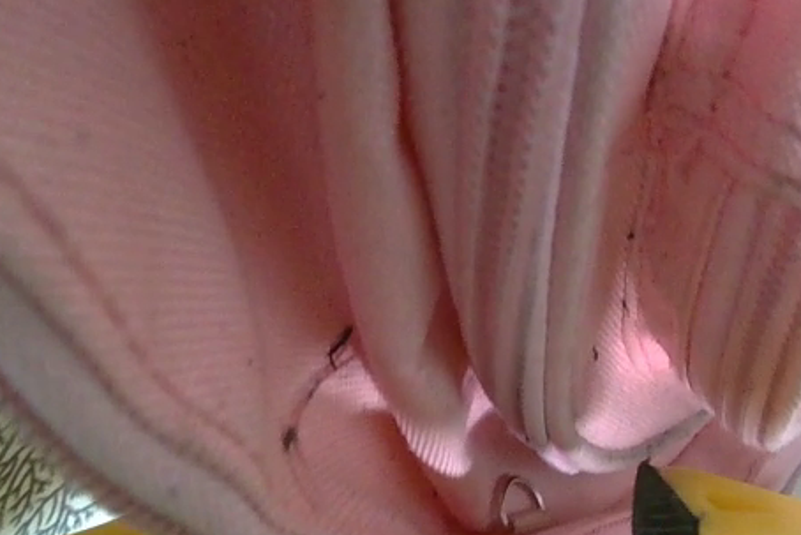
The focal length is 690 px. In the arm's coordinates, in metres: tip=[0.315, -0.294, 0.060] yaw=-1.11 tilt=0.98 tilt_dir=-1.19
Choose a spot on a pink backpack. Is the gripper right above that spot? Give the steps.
Pink backpack: at (376, 186)
Going straight down, the gripper lands at: (451, 488)
Gap right in the image ≈ -0.006 m
Gap up in the image ≈ 0.047 m
Image right, in the arm's axes = (cos(yaw), sin(yaw)) = (cos(-1.11), sin(-1.11)) = (0.445, -0.896)
Image up, in the arm's axes = (-sin(yaw), cos(yaw)) = (0.896, 0.445)
Move = gap right × image right + gap up × image up = -0.006 × (0.445, -0.896) + 0.047 × (0.896, 0.445) = (0.039, 0.026) m
Goal = tip + move = (0.315, -0.294) + (0.039, 0.026) = (0.354, -0.268) m
Distance to move = √(0.039² + 0.026²) = 0.047 m
Lined up (within 0.02 m)? 0.047 ≥ 0.02, so no
